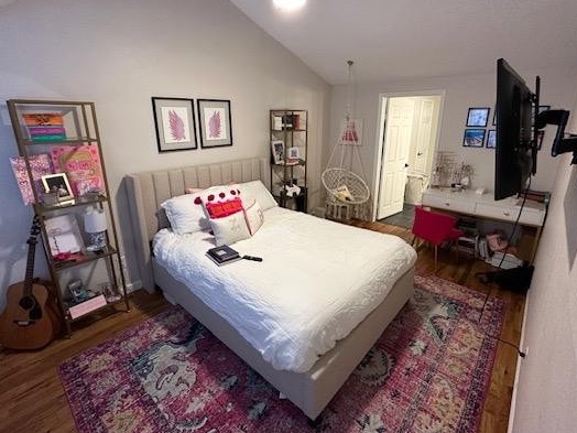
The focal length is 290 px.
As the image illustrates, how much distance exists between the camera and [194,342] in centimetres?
230

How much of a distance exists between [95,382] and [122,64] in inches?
93.4

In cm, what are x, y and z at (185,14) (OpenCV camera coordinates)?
(-96, -189, 262)

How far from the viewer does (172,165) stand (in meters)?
2.91

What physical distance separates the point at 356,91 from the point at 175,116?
2733 millimetres

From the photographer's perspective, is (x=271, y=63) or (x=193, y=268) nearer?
(x=193, y=268)

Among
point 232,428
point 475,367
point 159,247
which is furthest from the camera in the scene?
point 159,247

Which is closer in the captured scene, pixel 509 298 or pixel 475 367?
pixel 475 367

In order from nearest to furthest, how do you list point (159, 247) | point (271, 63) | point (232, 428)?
point (232, 428)
point (159, 247)
point (271, 63)

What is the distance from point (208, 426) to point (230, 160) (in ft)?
8.10

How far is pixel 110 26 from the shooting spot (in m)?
2.25

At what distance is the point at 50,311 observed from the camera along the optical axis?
7.44ft

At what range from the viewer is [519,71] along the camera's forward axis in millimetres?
2964

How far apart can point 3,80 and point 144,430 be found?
236 centimetres

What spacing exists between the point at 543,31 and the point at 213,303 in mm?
3363

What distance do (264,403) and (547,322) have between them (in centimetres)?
153

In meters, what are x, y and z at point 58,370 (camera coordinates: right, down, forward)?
(-1.56, 1.04, 2.08)

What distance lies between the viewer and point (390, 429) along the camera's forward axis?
1.71 metres

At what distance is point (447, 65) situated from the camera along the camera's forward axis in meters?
3.17

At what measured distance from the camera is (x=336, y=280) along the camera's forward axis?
6.20 ft

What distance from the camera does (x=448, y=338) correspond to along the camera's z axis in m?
2.32

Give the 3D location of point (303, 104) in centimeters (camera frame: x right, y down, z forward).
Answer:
(21, -161, 406)
